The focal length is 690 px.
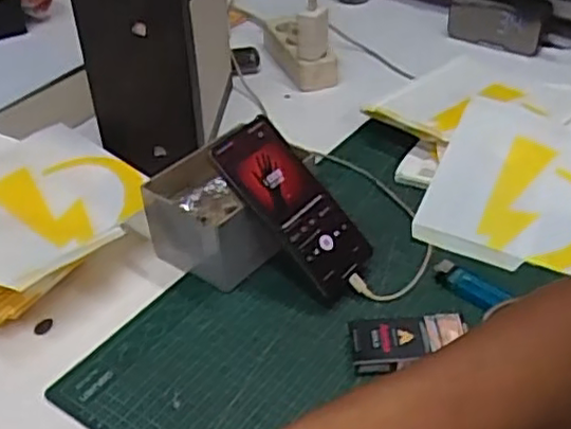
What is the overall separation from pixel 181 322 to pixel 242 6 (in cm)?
64.6

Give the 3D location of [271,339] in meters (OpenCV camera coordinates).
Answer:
(-0.011, 0.106, 0.589)

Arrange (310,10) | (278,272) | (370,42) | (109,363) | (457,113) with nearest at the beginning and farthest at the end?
(109,363) < (278,272) < (457,113) < (310,10) < (370,42)

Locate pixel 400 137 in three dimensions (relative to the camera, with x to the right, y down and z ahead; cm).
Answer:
(13.3, -8.9, 79.3)

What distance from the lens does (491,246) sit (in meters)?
0.66

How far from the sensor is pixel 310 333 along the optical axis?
1.939 ft

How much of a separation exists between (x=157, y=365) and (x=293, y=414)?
0.396 feet

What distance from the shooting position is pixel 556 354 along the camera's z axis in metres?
0.36

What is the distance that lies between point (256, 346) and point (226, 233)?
0.10 m

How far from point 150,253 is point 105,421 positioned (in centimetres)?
19.9

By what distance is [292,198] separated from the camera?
2.014 ft

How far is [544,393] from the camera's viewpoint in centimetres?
35.3

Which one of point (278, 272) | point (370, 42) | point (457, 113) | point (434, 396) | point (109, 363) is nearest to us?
point (434, 396)

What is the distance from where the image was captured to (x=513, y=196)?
684 millimetres

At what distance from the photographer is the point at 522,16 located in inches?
39.46

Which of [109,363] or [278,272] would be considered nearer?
[109,363]

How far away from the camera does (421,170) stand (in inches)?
29.31

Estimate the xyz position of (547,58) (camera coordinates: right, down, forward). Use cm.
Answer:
(37.8, -22.4, 97.9)

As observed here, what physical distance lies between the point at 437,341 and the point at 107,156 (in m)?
0.37

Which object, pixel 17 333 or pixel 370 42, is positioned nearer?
pixel 17 333

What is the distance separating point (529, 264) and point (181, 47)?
1.351 feet

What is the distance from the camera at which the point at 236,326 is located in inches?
23.67
